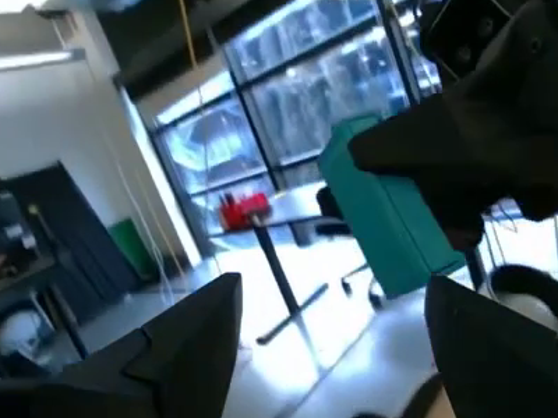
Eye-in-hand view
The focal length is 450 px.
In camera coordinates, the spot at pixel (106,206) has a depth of 499cm.
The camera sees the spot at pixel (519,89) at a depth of 15cm.
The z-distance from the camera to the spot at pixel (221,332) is 9cm.
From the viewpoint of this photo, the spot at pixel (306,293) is 345cm away.
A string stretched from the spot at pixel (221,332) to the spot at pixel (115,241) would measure 528cm.
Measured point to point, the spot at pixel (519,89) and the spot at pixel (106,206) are 522cm apart.
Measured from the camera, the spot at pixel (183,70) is 463cm away.
